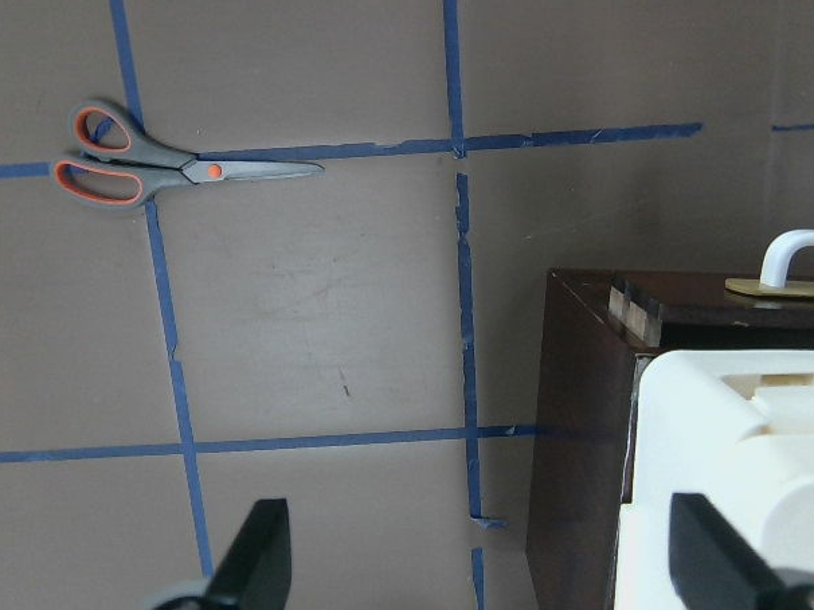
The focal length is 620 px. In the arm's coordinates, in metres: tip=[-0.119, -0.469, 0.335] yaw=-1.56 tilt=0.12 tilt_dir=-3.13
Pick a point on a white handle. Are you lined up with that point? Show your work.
White handle: pixel (789, 243)
Going straight down, the gripper lands at: (442, 264)
Gap right in the picture ~ 0.179 m
Gap up in the picture ~ 0.040 m
Picture right, in the arm's axes = (cos(yaw), sin(yaw)) = (cos(-1.56), sin(-1.56)) = (0.011, -1.000)
Picture up, in the arm's axes = (-sin(yaw), cos(yaw)) = (1.000, 0.011)
Move = gap right * picture right + gap up * picture up = 0.179 * (0.011, -1.000) + 0.040 * (1.000, 0.011) = (0.042, -0.179) m
New position = tip + move = (-0.119, -0.469) + (0.042, -0.179) = (-0.077, -0.648) m
Length of the move = sqrt(0.042**2 + (-0.179)**2) = 0.184 m
Lined up (within 0.02 m)? 0.184 >= 0.02, so no
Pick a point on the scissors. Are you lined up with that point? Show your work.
Scissors: pixel (102, 180)
Going straight down, the gripper lands at: (442, 264)
Gap right in the picture ~ -0.258 m
Gap up in the picture ~ 0.067 m
Picture right, in the arm's axes = (cos(yaw), sin(yaw)) = (cos(-1.56), sin(-1.56)) = (0.011, -1.000)
Picture up, in the arm's axes = (-sin(yaw), cos(yaw)) = (1.000, 0.011)
Move = gap right * picture right + gap up * picture up = -0.258 * (0.011, -1.000) + 0.067 * (1.000, 0.011) = (0.064, 0.259) m
New position = tip + move = (-0.119, -0.469) + (0.064, 0.259) = (-0.055, -0.210) m
Length of the move = sqrt(0.064**2 + 0.259**2) = 0.267 m
Lined up (within 0.02 m)? 0.267 >= 0.02, so no
